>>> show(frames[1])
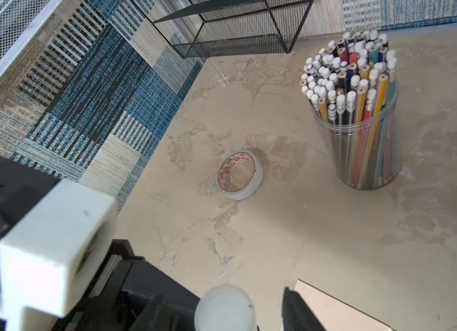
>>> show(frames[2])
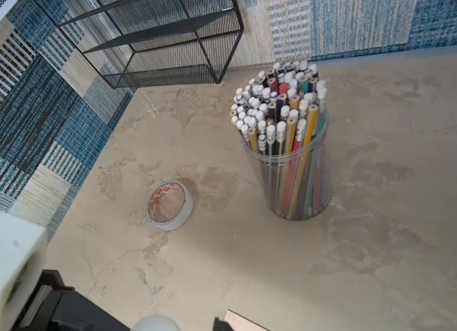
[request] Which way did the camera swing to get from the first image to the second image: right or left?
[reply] right
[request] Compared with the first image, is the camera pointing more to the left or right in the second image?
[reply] right
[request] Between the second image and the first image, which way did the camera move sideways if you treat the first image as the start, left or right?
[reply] right
